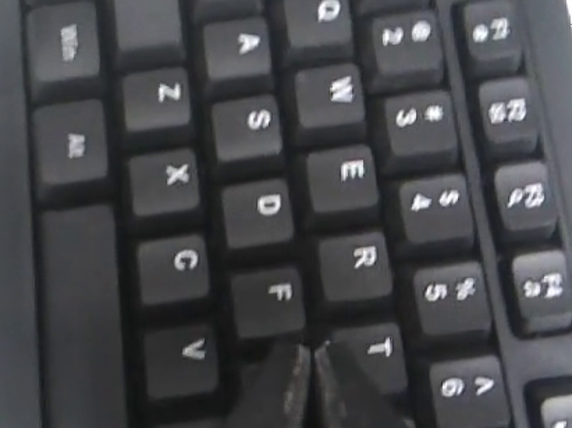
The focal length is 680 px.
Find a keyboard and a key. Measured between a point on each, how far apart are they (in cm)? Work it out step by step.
Keyboard: at (240, 141), depth ≈ 14.9 cm
Key: at (63, 39), depth ≈ 15.6 cm
Gap in the image plane ≈ 4.7 cm
Depth gap = 15.6 − 14.9 = 0.7 cm
Distance = √(gap in the image plane² + depth gap²) = √(4.7² + 0.7²) = 4.8 cm
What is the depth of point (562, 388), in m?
0.14
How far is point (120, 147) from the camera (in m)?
0.15
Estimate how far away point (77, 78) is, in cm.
15.3
